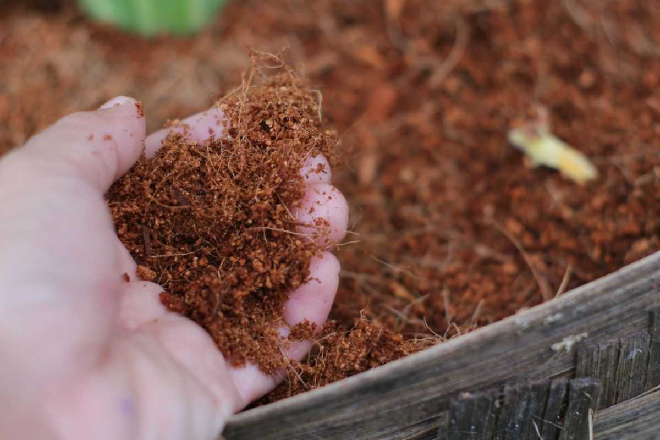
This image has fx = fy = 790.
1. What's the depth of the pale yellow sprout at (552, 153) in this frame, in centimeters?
25.9 cm
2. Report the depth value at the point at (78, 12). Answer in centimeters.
31.6 cm
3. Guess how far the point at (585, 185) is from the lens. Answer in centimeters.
25.2 cm
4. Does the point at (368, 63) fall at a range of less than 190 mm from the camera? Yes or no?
no
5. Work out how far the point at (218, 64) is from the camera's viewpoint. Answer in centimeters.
30.4 cm
